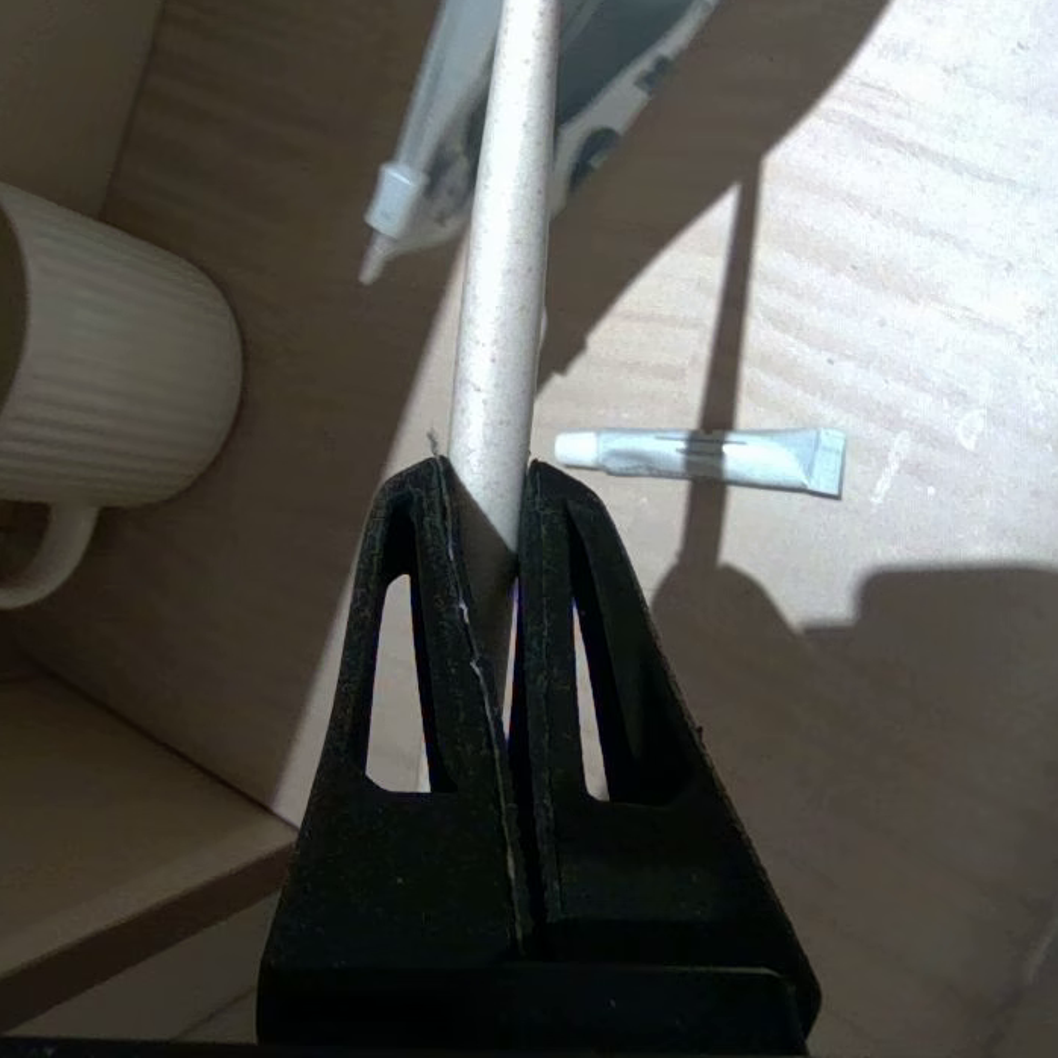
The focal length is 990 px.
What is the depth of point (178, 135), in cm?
35.0
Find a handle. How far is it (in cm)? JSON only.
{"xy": [503, 270], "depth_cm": 12.2}
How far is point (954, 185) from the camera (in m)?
0.241
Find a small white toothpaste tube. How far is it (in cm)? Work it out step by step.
Location: (702, 460)
Endpoints: (558, 435), (844, 465)
Size in the image = √((844 − 558)² + (465 − 435)²) = 288 px
True size ≈ 7.4 cm
Depth = focal length × true size / size in the image = 990 × 7.4 / 288 = 25.4 cm
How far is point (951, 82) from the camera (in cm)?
24.4
